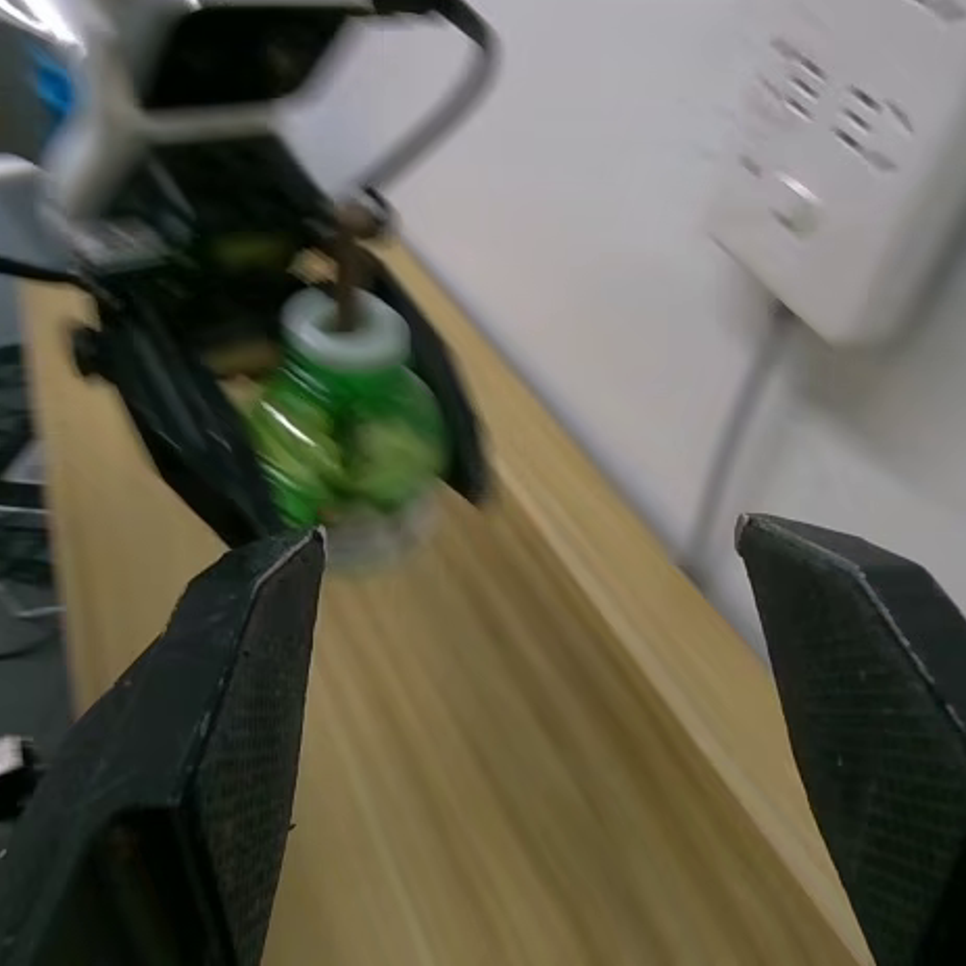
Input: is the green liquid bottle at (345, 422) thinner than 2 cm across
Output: Nope
